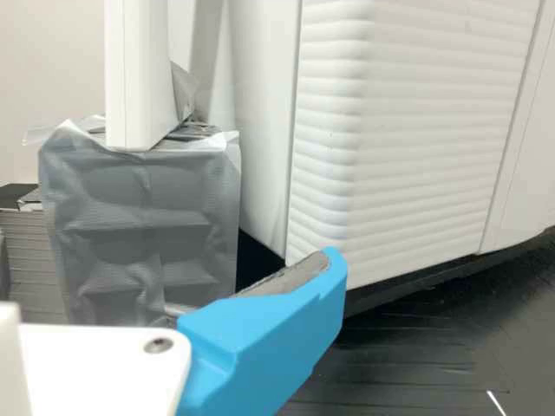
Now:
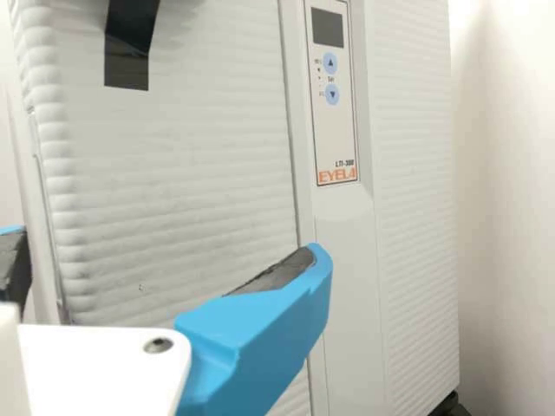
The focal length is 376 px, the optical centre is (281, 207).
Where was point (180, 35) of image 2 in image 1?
out of view
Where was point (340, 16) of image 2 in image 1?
out of view
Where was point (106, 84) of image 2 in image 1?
out of view
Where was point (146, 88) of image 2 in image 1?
out of view
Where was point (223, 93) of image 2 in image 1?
out of view
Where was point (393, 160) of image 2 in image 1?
out of view
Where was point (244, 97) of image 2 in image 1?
out of view
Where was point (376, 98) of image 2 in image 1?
out of view
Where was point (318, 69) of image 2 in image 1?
out of view
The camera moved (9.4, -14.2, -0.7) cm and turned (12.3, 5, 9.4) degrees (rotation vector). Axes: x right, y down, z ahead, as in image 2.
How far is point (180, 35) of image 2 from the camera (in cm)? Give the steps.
In image 1: out of view, so can't triangulate
Depth by eye ≈ 16.3 cm
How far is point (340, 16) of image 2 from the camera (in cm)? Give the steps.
In image 1: out of view, so can't triangulate
Depth by eye ≈ 21.0 cm
